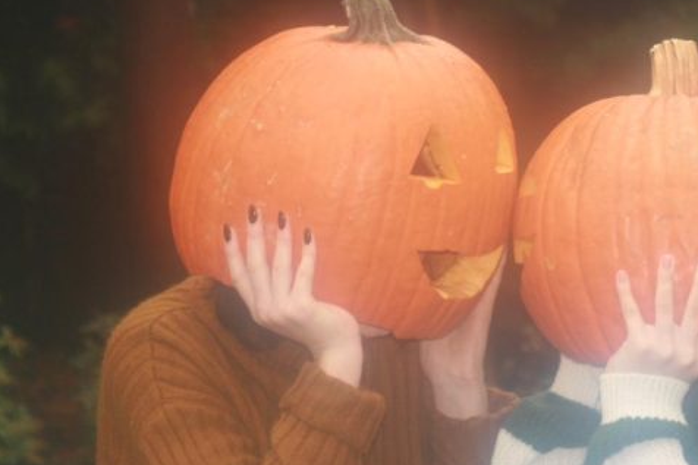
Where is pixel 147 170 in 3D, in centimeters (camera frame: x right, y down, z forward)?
(-83, -25, 685)

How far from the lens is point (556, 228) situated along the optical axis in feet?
8.57

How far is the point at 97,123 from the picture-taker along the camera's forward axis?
8136 mm

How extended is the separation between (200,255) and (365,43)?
0.45 m

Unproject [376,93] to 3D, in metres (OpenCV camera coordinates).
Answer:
(0.04, -0.22, 2.61)

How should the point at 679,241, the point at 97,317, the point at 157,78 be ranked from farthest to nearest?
the point at 97,317, the point at 157,78, the point at 679,241

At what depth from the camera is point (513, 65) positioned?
8.18m

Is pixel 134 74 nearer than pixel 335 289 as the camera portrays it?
No

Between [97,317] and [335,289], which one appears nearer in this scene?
[335,289]

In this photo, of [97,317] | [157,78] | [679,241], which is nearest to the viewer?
[679,241]

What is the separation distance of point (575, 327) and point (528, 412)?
0.20 meters

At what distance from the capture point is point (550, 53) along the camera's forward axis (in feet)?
26.6

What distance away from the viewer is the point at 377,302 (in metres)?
2.65

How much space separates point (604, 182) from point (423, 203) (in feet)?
0.95

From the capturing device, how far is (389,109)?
102 inches

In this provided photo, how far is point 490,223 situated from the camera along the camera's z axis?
106 inches

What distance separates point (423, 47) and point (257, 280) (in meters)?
0.51

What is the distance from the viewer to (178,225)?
2758 millimetres

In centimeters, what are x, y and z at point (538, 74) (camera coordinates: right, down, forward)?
(93, -78, 806)

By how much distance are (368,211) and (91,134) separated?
6230 mm

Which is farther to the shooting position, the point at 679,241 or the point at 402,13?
the point at 402,13

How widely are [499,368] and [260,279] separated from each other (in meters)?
6.06

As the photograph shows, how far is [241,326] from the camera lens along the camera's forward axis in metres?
2.73
